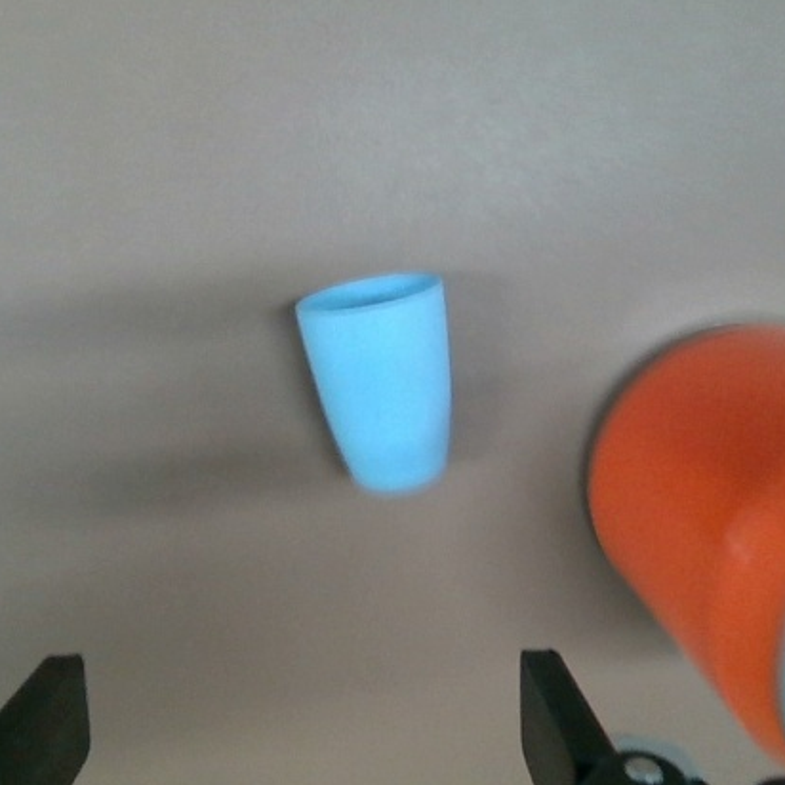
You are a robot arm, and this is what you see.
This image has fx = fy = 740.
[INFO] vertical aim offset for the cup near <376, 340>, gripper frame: up 0.06 m
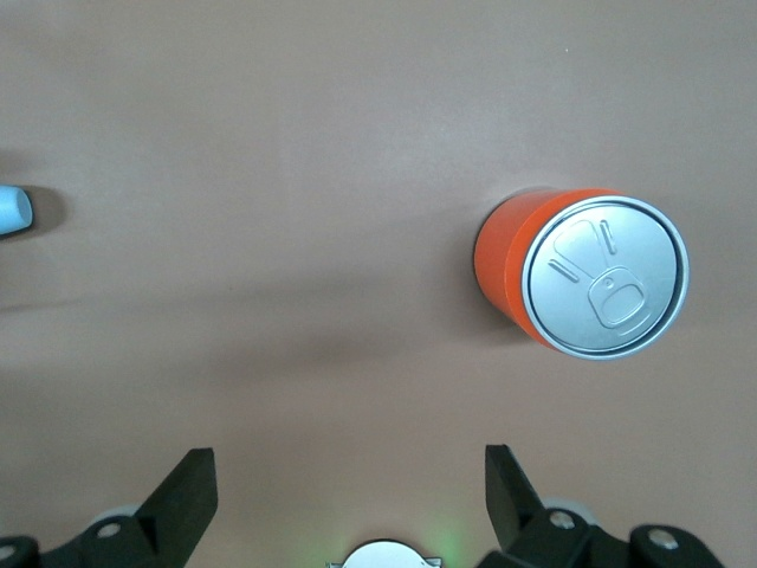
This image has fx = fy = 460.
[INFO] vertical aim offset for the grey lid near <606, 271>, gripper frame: up 0.04 m
